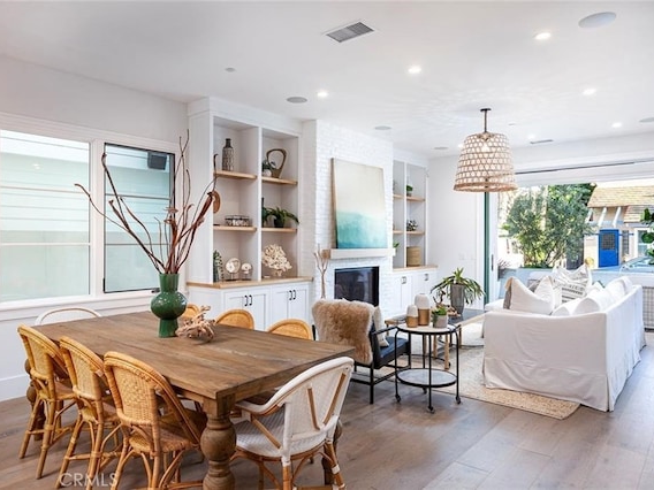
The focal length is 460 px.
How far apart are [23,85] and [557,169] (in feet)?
24.6

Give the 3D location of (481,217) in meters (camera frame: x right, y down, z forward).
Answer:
(2.77, -0.48, 8.26)

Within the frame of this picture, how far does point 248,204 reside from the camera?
5.70 metres

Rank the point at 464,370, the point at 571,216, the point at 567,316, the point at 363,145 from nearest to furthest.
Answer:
the point at 567,316 < the point at 464,370 < the point at 363,145 < the point at 571,216

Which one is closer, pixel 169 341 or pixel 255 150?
pixel 169 341

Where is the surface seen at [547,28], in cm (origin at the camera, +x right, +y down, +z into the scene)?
(160, -157, 335)

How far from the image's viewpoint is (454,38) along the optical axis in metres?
3.51

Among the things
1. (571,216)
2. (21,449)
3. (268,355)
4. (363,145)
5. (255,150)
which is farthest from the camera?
(571,216)

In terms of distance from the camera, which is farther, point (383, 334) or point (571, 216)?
point (571, 216)

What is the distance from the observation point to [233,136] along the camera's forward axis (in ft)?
18.9

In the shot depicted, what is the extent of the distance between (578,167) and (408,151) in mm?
2753

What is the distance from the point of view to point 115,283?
4.69 metres

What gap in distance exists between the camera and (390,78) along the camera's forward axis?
173 inches

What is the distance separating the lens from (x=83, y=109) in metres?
4.39

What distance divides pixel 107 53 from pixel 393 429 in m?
3.75

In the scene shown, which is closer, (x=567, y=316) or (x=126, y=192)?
(x=567, y=316)

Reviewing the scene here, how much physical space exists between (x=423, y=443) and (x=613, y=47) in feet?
11.1

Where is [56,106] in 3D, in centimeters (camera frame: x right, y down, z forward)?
(-251, -129, 422)

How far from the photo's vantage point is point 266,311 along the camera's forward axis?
538 cm

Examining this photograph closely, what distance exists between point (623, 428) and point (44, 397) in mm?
3854

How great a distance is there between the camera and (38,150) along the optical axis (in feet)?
13.8

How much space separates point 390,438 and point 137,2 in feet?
11.0

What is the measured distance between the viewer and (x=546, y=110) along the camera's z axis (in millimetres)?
5505
